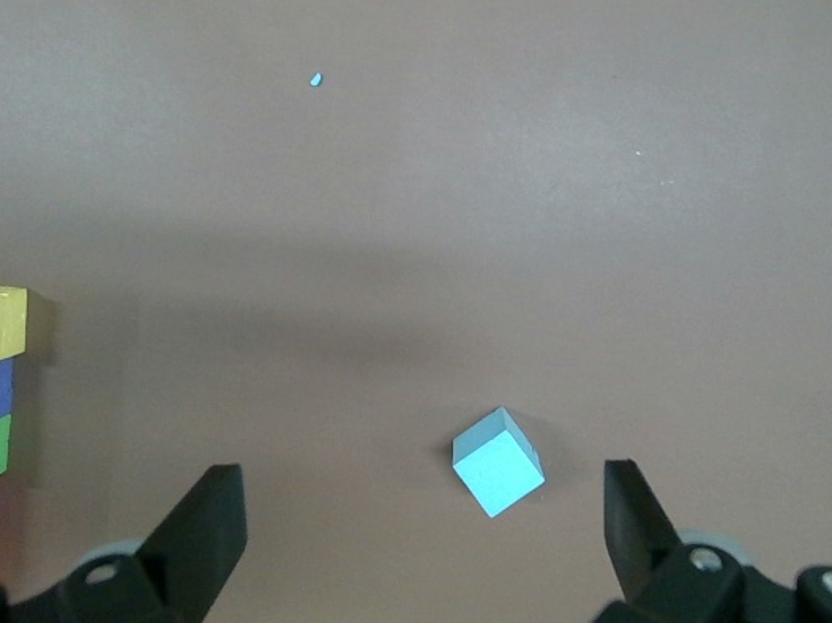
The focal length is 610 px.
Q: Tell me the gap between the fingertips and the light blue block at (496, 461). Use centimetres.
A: 38.6 cm
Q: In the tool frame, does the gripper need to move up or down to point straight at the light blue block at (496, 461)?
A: down
